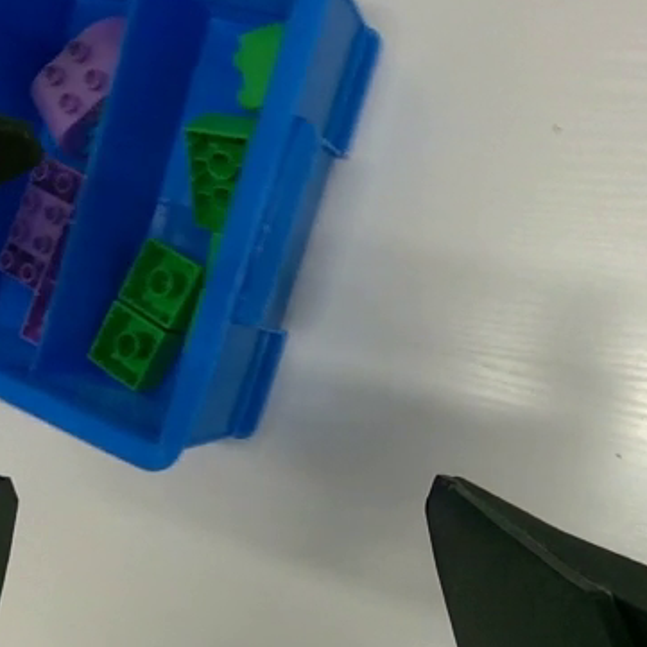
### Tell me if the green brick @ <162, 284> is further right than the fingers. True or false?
False

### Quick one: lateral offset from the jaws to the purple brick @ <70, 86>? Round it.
7 cm to the left to line up with the purple brick @ <70, 86>.

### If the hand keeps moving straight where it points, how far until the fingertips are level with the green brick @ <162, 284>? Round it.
About 17 cm along the axis.

